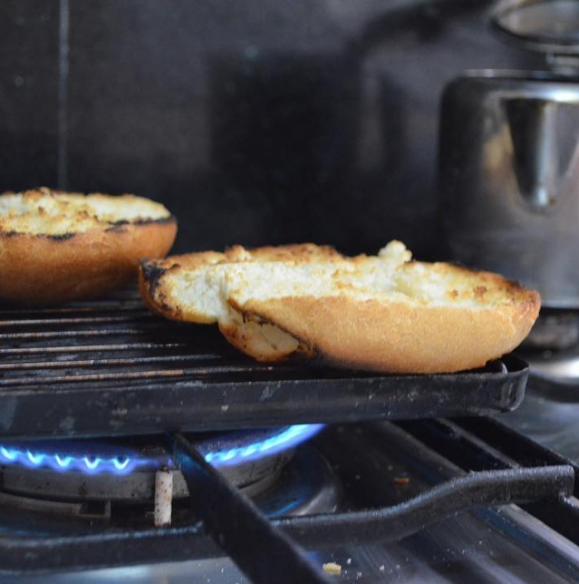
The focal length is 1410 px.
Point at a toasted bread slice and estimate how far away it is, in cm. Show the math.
Location: (344, 305)
Edges: (139, 284), (531, 326)
Span in pixels = √((531 − 139)² + (326 − 284)²) = 394 px
Physical span ≈ 11.0 cm
Depth = focal length × physical span ÷ span in pixels = 1410 × 11.0 ÷ 394 = 39.4 cm
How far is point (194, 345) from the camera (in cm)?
40.6
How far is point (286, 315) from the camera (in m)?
0.38
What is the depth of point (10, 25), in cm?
52.9
